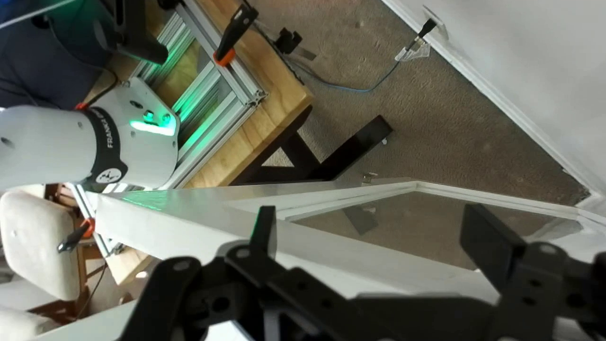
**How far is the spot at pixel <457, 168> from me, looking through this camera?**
115.1 centimetres.

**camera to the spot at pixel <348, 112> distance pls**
132.0 centimetres.

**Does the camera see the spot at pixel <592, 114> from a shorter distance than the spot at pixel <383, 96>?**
Yes.

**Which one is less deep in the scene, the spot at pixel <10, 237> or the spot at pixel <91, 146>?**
The spot at pixel <91, 146>.

